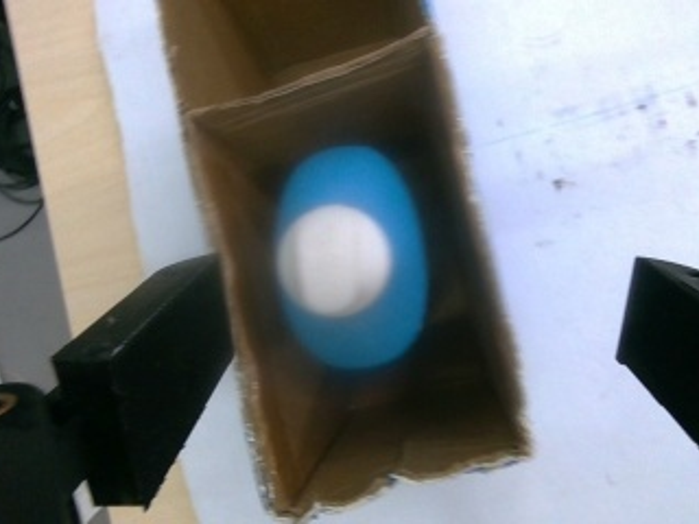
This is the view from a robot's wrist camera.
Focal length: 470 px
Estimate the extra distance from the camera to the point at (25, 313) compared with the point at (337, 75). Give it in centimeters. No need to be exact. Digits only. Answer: 95
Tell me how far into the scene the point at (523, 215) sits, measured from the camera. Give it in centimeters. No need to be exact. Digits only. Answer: 31
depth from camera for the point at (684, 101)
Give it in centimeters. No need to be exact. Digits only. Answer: 30
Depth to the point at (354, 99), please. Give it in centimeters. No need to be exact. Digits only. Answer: 20
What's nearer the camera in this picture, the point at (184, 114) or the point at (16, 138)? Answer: point at (184, 114)
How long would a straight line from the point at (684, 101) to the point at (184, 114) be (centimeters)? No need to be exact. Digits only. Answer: 31
